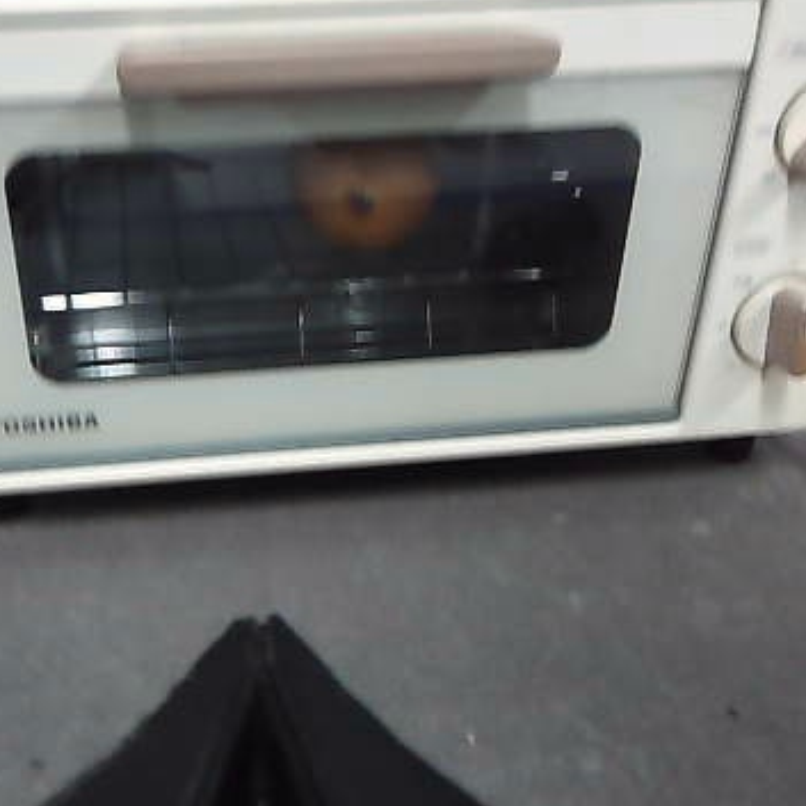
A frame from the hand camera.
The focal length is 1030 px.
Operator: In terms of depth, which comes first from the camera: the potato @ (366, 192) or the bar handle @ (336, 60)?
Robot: Should be the bar handle.
